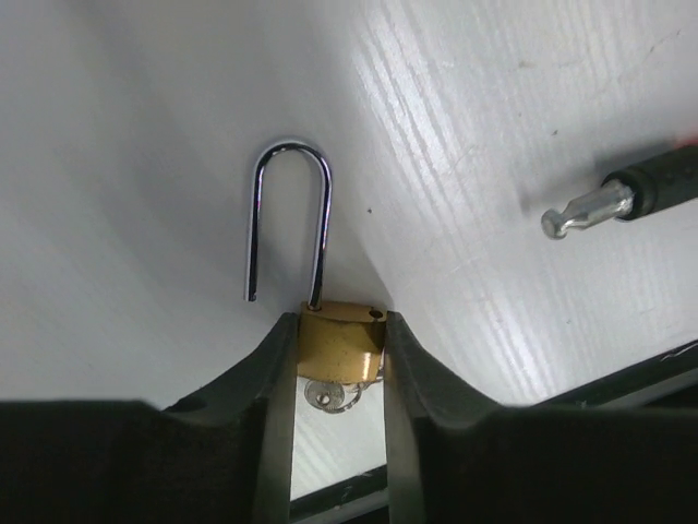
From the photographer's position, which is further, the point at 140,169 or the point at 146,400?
the point at 146,400

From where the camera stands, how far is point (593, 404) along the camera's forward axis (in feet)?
0.66

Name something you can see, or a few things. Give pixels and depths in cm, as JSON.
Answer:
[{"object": "small brass padlock", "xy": [340, 344], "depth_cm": 13.7}, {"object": "key", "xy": [327, 394], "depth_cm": 15.3}]

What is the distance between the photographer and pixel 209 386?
8.4 cm

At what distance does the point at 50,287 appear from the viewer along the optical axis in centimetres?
13.7

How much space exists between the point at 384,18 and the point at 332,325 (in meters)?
0.09

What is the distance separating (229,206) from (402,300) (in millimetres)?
66

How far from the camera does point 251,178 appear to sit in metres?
0.12

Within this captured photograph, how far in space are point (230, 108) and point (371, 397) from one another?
119 millimetres

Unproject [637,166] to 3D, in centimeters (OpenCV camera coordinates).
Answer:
(8.2, -2.9, 12.0)

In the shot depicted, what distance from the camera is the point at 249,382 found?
0.09 meters

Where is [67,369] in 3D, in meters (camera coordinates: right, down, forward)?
(-0.105, 0.037, 0.154)

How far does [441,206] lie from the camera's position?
0.13m

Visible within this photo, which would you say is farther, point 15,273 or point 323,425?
point 323,425

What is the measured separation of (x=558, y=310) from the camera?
0.514 feet

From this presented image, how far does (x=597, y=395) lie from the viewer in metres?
0.20

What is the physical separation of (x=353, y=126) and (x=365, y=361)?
74 millimetres

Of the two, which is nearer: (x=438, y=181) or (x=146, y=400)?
(x=438, y=181)
